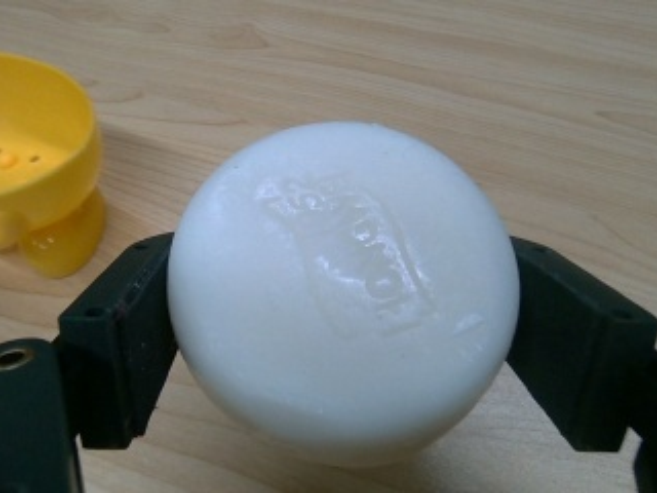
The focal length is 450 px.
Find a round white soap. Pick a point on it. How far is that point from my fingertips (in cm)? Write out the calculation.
Where the fingertips would meet: at (332, 272), depth ≈ 11.2 cm
Round white soap: at (343, 274), depth ≈ 6.6 cm
Forward = object depth - fingertip depth = 6.6 - 11.2 = -4.6 cm
Right of the fingertips ≈ -0.2 cm
Down from the fingertips ≈ -0.2 cm
Straight-line distance = sqrt(forward^2 + right^2 + down^2) = sqrt((-4.6)^2 + (-0.2)^2 + (-0.2)^2) = 4.6 cm
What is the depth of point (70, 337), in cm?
6.6
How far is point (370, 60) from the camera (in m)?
0.24
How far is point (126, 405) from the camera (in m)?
0.07
